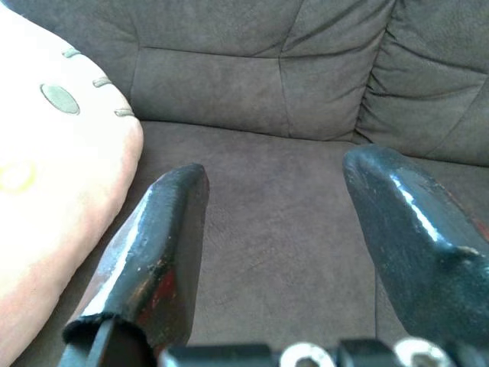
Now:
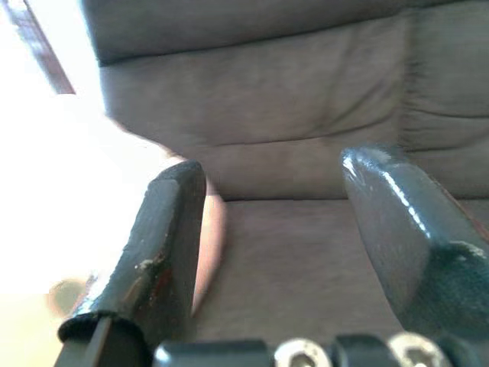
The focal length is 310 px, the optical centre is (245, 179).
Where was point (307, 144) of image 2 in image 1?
[259, 64]
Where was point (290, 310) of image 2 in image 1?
[205, 269]
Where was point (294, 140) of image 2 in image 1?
[244, 56]
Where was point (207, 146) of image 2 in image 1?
[132, 45]
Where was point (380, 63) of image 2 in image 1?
out of view
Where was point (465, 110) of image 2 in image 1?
[449, 55]
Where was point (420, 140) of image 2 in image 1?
[389, 83]
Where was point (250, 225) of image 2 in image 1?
[177, 155]
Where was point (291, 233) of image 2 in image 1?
[223, 173]
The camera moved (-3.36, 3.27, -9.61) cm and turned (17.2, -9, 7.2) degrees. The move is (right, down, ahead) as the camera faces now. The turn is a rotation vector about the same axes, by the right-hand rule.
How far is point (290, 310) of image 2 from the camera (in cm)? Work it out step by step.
Same point in image 1: (205, 269)
Lens distortion: small
Without the rotation = (205, 269) rotated by (-17.2, 9, -7.2) degrees = (272, 384)
Parallax in y = 384 - 310 = 74 px
Pixels from centre = 384 - 179 = 205 px
Depth = (focal length · move down - pixels from centre · move ahead) / parallax = (310 · 3.27 - 205 · (-9.61)) / 74 = (1013.7 - (-1970.05)) / 74 = 2983.75 / 74 = 40.3 cm
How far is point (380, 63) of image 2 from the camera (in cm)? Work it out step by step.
Same point in image 1: out of view, so can't triangulate
Depth ≈ 53.8 cm
